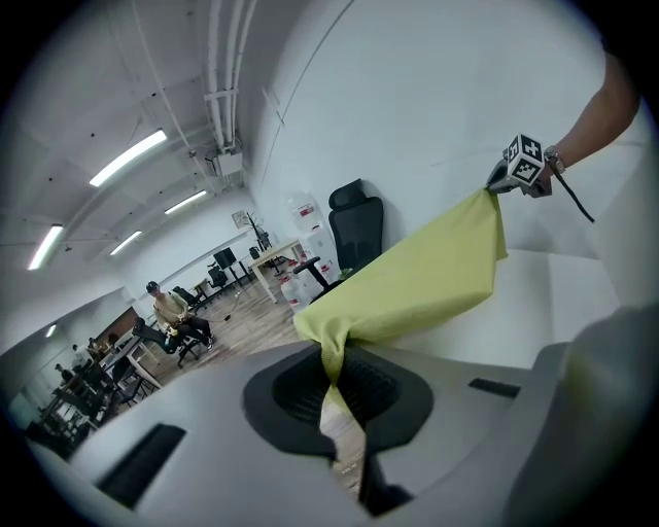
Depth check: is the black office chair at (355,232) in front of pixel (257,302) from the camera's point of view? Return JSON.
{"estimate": true}

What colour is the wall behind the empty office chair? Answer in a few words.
White

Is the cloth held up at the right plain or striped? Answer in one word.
Plain

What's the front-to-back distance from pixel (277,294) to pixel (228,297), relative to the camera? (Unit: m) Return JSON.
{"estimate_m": 1.07}

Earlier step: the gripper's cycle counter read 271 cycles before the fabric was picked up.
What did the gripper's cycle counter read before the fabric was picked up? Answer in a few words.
271 cycles

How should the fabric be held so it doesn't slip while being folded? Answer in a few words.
Grip it firmly by the corners

